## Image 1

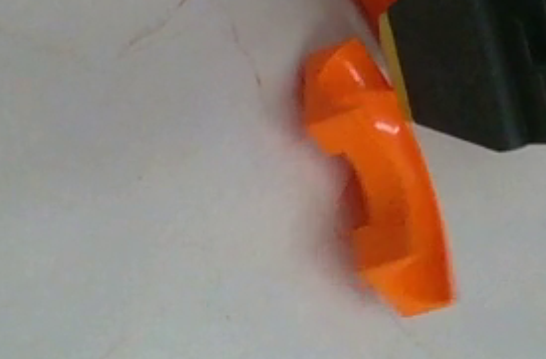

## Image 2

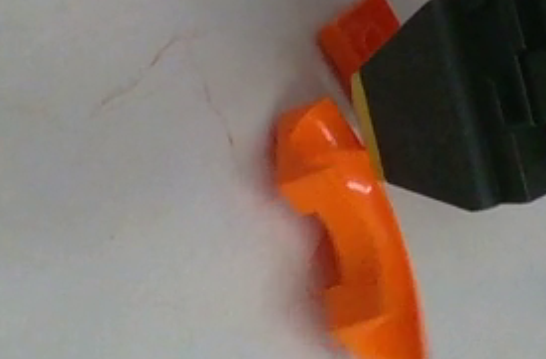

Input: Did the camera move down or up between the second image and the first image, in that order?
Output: down
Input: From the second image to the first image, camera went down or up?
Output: down
